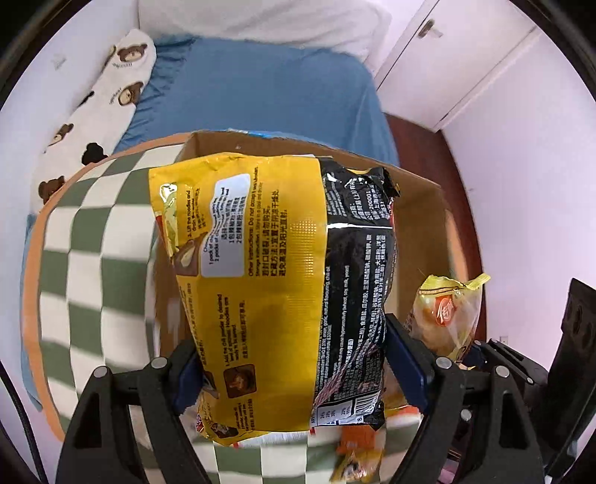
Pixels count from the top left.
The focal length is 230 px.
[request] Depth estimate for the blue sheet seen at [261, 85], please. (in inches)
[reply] 32.7
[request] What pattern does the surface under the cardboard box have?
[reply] It has a green and white checkered pattern.
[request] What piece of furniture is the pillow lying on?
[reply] The bed
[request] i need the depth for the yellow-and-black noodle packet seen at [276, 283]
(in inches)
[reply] 3.0
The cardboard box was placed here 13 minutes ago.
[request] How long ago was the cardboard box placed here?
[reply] The cardboard box was placed here 13 minutes ago.
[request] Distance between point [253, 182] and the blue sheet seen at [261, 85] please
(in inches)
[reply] 42.1
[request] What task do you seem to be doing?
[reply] I seem to be moving a packaged food item into or out of a cardboard box.
